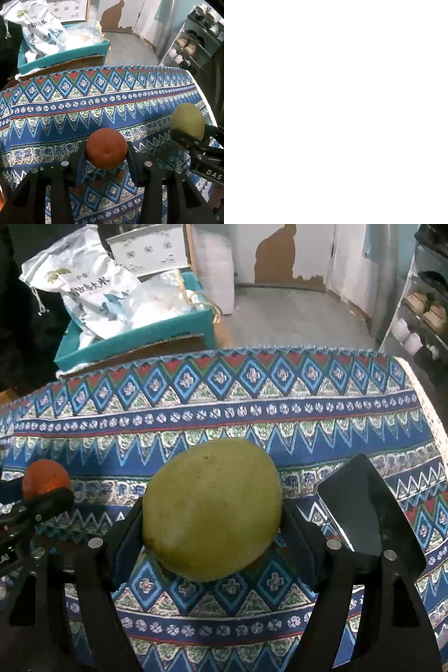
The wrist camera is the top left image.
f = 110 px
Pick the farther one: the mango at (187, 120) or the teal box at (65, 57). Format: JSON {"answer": "teal box"}
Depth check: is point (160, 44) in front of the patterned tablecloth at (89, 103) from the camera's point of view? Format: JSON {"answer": false}
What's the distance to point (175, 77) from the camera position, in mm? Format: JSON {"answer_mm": 306}
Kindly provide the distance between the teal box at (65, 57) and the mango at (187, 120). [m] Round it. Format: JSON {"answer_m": 0.37}
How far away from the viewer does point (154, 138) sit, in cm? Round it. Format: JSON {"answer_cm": 21}
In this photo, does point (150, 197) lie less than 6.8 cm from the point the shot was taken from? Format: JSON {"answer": true}
